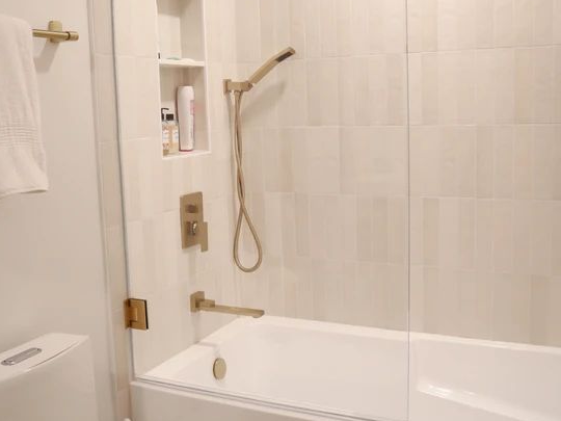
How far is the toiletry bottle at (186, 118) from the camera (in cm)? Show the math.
Endpoints: (185, 85), (185, 152)
True size ~ 24.5 cm
Apparent size = 152 - 85 = 67 px
Focal length ~ 690 px
Distance from the camera = focal length * true size / apparent size = 690 * 24.5 / 67 = 252.3 cm
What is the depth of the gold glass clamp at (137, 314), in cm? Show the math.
Endpoints: (136, 298), (136, 330)
True size ~ 10.7 cm
Apparent size = 330 - 298 = 32 px
Distance from the camera = focal length * true size / apparent size = 690 * 10.7 / 32 = 230.7 cm
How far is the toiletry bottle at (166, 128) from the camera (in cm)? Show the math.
Endpoints: (165, 107), (165, 155)
True size ~ 17.3 cm
Apparent size = 155 - 107 = 48 px
Distance from the camera = focal length * true size / apparent size = 690 * 17.3 / 48 = 248.7 cm
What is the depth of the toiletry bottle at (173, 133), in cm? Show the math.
Endpoints: (171, 112), (175, 154)
True size ~ 15.3 cm
Apparent size = sqrt((175 - 171)**2 + (154 - 112)**2) = 42 px
Distance from the camera = focal length * true size / apparent size = 690 * 15.3 / 42 = 251.4 cm
